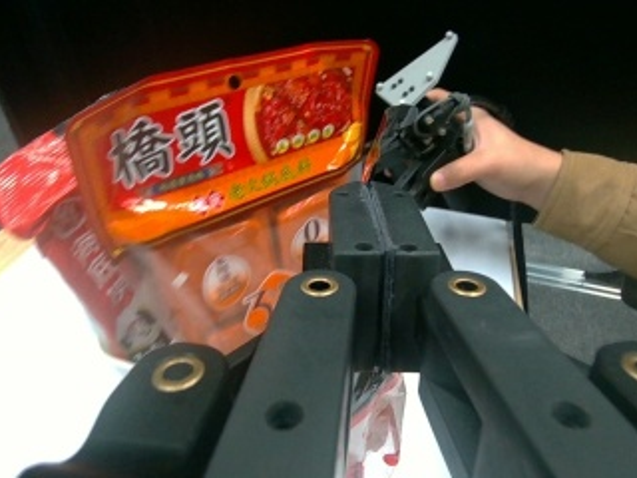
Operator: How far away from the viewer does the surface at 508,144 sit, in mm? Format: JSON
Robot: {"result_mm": 387}
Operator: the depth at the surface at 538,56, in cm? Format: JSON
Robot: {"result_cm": 81.3}
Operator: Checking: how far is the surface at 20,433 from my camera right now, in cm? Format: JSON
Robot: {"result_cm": 32.6}
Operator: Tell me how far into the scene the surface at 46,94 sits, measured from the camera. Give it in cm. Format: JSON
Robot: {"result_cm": 130.1}
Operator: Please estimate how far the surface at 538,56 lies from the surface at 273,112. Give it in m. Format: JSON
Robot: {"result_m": 0.767}
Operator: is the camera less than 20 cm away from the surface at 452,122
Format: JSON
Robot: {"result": false}
